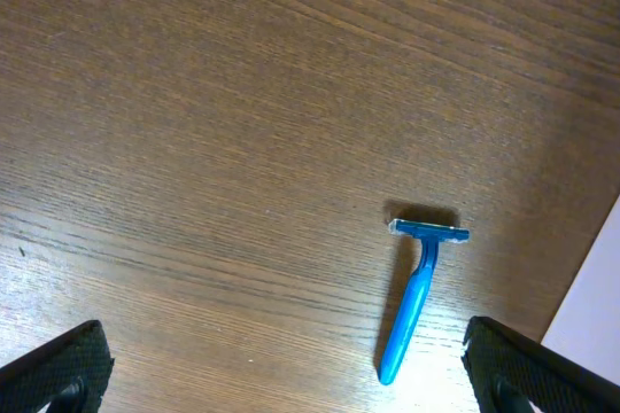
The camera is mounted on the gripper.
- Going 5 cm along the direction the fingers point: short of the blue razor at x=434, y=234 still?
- Yes.
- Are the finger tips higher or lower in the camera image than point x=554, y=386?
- Higher.
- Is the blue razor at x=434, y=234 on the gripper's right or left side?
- Right.
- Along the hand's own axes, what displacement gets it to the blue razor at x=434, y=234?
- 7.9 cm right, then 3.1 cm down, then 10.7 cm forward.
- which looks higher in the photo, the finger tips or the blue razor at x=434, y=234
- The blue razor at x=434, y=234.
